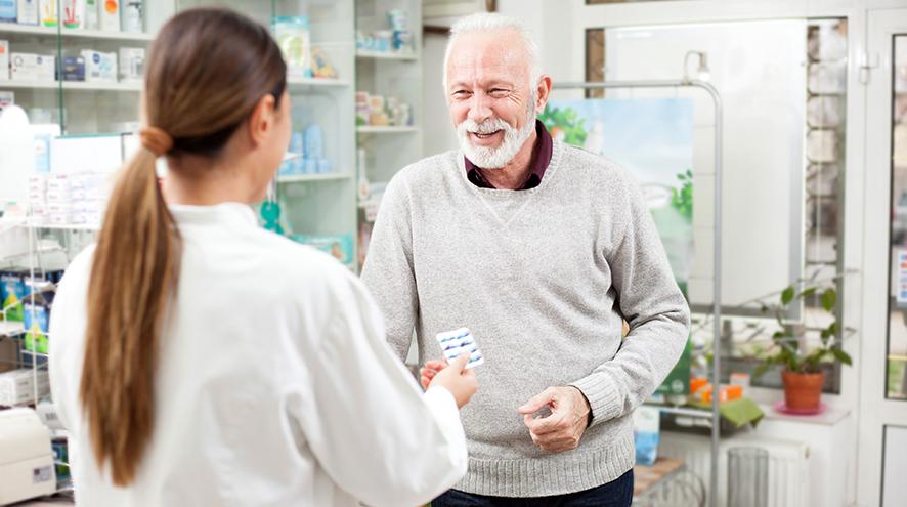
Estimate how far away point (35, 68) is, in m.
2.943
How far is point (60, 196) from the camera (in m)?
2.643
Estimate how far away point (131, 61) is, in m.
3.217
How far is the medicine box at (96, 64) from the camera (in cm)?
313.3
